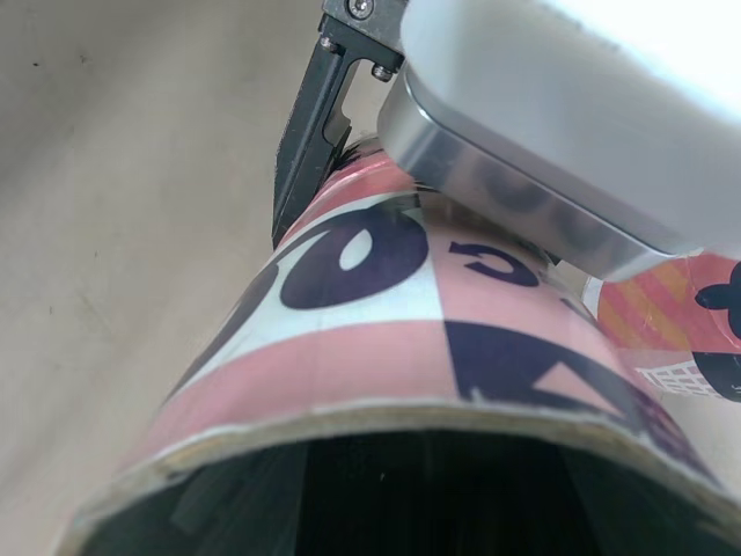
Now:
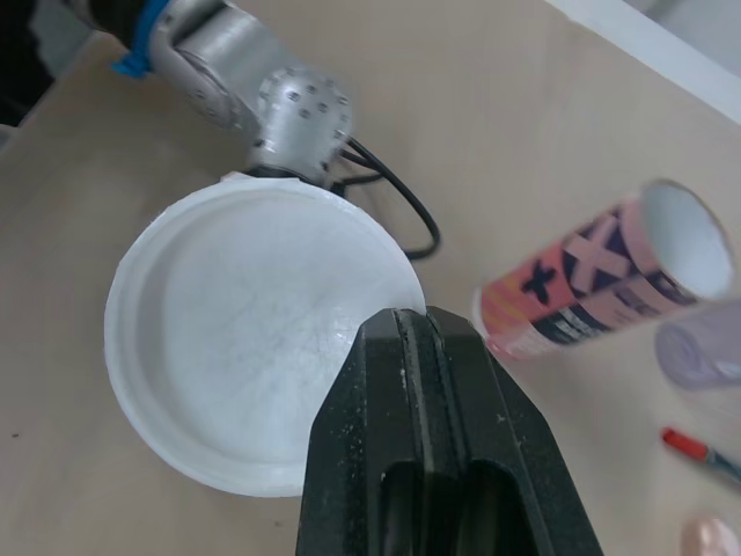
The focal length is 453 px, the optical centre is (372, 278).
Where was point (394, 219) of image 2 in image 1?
hidden
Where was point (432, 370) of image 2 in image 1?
on the gripper
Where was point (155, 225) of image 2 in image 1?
moved
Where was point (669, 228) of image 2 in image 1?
out of view
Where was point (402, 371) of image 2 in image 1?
on the gripper
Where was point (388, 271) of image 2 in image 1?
moved
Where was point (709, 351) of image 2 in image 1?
out of view
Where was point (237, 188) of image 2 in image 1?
moved
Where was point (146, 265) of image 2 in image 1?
moved
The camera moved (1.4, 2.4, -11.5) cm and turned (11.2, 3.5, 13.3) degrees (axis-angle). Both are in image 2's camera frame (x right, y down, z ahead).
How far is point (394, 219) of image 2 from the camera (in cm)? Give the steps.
In image 1: hidden, so can't triangulate
Depth ≈ 33.0 cm
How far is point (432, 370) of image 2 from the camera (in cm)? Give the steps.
In image 1: it moves with the camera, so can't triangulate
Depth ≈ 6.9 cm
